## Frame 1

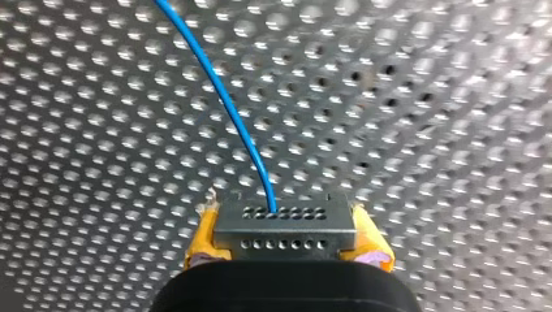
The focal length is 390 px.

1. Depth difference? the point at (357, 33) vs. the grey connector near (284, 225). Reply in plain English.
The distance from the camera to the point at (357, 33) exceeds that to the grey connector near (284, 225) by 11.0 centimetres.
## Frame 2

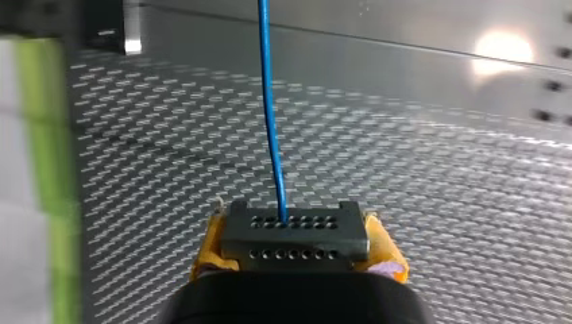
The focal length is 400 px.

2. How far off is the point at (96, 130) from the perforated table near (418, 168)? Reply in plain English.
The distance from the perforated table near (418, 168) to the point at (96, 130) is 36.0 centimetres.
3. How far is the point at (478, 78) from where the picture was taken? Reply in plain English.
The point at (478, 78) appears at a camera distance of 39.6 centimetres.
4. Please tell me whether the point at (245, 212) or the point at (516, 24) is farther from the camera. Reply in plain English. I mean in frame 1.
Looking at the point at (245, 212) and the point at (516, 24), the one further back is the point at (516, 24).
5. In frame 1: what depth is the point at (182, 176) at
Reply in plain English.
Seen from the camera, the point at (182, 176) lies at a depth of 28.9 centimetres.
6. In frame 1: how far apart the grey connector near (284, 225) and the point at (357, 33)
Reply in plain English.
Between the grey connector near (284, 225) and the point at (357, 33), the distance is 15.1 centimetres.
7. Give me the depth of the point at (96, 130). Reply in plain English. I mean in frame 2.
Looking through the camera, the point at (96, 130) is about 46.1 centimetres away.
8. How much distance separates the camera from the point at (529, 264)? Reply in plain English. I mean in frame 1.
The point at (529, 264) sits 26.7 centimetres from the camera.
